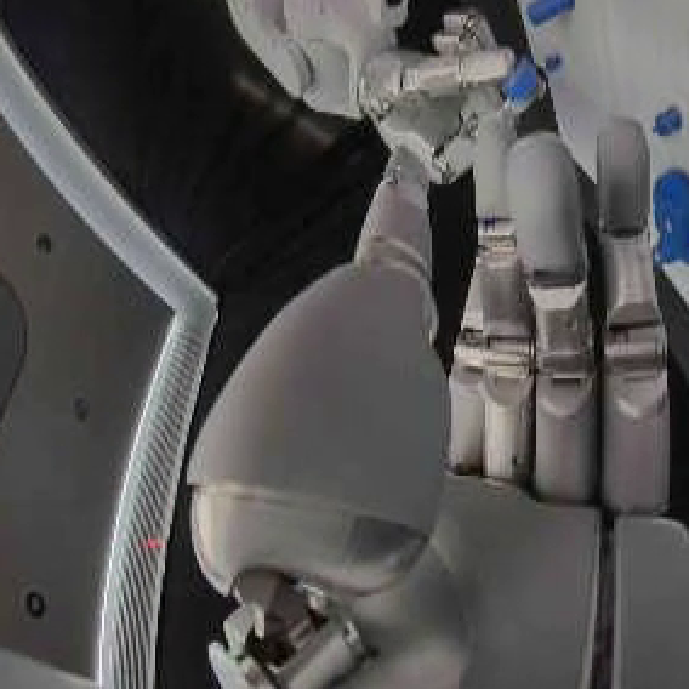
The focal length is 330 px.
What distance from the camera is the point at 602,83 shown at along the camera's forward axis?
0.550 ft

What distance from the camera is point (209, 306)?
1.78 m

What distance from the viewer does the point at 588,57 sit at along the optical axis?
0.540 feet

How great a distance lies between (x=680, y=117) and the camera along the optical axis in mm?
103

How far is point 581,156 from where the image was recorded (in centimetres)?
27.8

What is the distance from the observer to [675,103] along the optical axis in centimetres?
10.2
